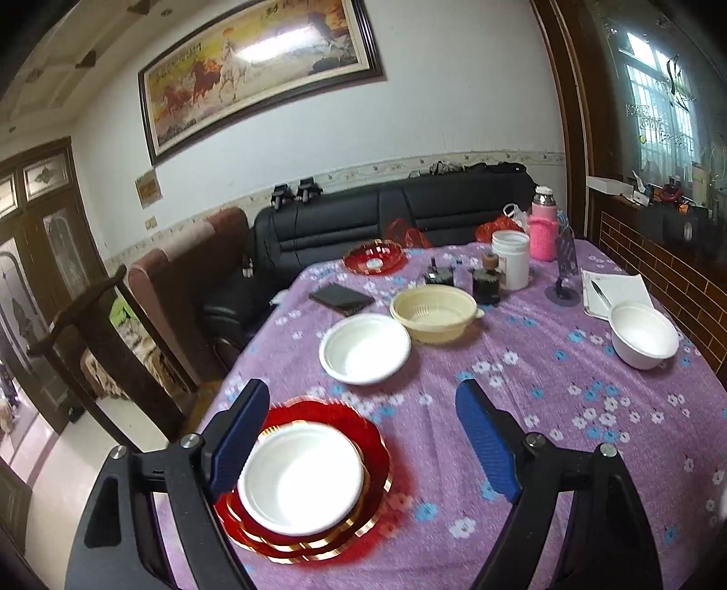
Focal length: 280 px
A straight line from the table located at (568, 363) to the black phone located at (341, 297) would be 476 mm long.
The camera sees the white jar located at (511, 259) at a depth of 492 mm.
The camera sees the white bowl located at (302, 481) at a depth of 269 mm.
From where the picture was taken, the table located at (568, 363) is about 332 mm away.
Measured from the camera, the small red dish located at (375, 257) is 786 mm away.
